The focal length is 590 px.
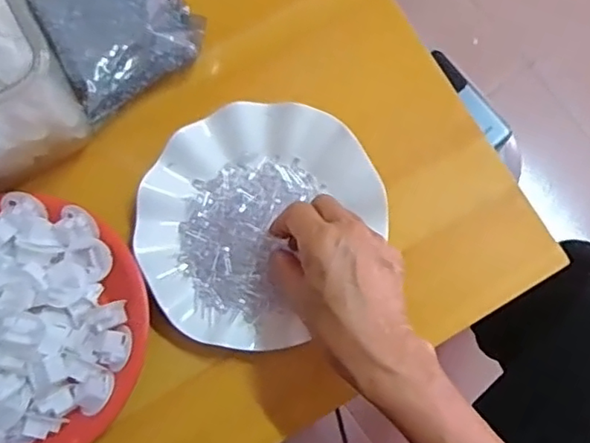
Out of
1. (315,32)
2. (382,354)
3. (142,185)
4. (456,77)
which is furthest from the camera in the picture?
(456,77)

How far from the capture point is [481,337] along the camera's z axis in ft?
2.172

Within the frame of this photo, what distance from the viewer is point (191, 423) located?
1.431 feet

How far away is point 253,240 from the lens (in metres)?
0.436

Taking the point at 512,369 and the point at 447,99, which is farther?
the point at 512,369

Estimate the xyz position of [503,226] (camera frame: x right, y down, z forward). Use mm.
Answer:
(163, 4, 447)

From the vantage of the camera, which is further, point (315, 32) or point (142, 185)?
point (315, 32)

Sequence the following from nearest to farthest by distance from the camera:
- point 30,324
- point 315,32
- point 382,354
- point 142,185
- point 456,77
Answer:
point 382,354 < point 30,324 < point 142,185 < point 315,32 < point 456,77

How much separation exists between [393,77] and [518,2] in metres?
0.786

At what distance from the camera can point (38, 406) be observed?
1.375ft

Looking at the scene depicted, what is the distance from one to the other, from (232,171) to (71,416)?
213 millimetres

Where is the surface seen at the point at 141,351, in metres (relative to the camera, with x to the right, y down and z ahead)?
(-0.109, 0.093, 0.430)

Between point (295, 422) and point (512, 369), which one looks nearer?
point (295, 422)

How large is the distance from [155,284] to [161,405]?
9.0 centimetres

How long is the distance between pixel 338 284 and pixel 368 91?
20.4 centimetres

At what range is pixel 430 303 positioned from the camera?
17.60 inches

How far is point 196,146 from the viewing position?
0.460 metres

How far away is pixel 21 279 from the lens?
0.422m

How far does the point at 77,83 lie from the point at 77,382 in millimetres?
230

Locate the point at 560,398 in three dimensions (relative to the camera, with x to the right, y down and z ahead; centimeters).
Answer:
(24.9, 16.6, 52.9)

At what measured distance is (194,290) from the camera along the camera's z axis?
17.47 inches

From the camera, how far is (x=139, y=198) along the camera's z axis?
0.448 metres

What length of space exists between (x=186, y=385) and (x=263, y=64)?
0.270 metres
